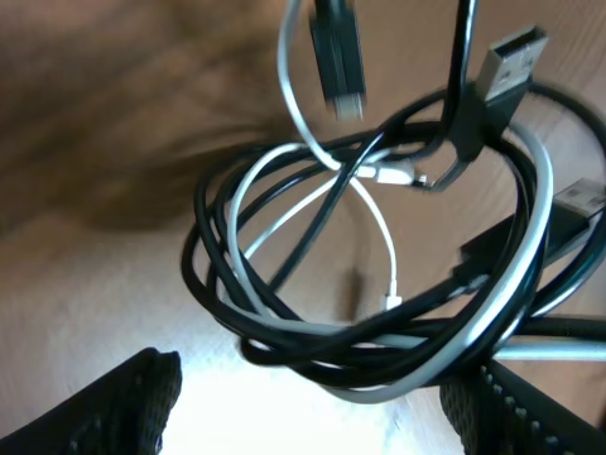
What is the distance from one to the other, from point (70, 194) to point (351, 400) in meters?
0.13

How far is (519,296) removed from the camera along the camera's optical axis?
88 mm

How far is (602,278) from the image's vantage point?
0.33 m

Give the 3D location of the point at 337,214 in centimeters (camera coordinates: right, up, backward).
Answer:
(1.8, 0.7, -21.2)

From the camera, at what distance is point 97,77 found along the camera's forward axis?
0.16 metres

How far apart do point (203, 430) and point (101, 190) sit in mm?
110

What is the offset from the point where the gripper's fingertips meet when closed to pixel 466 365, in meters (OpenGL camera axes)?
(0.033, 0.004, 0.009)

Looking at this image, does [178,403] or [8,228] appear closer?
[8,228]

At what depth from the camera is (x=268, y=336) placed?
0.351 ft

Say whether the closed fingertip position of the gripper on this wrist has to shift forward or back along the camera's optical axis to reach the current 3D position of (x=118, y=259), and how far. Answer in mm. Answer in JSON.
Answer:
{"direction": "forward", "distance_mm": 69}

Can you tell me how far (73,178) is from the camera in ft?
0.52

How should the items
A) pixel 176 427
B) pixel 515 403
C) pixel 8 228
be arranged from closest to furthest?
pixel 515 403 → pixel 8 228 → pixel 176 427

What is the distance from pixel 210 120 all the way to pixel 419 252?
0.14 m

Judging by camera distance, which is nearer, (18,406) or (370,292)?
(18,406)

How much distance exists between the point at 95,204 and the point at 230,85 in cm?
7.8

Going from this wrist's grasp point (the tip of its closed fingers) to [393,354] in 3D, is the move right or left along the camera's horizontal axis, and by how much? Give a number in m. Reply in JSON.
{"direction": "right", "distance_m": 0.019}

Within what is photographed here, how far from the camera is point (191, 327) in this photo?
0.18m

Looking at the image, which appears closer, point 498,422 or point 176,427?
point 498,422

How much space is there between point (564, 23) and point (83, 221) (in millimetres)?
364

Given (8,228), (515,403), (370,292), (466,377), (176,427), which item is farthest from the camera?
(370,292)

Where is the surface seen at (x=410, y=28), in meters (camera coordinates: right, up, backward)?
(0.063, 0.117, -0.238)

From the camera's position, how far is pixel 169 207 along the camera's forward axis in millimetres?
174

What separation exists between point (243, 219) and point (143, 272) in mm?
46

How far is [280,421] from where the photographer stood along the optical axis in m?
0.20

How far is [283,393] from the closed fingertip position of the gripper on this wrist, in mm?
112

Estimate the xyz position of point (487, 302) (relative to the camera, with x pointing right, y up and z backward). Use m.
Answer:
(0.039, -0.016, -0.086)

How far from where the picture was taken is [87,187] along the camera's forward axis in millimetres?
160
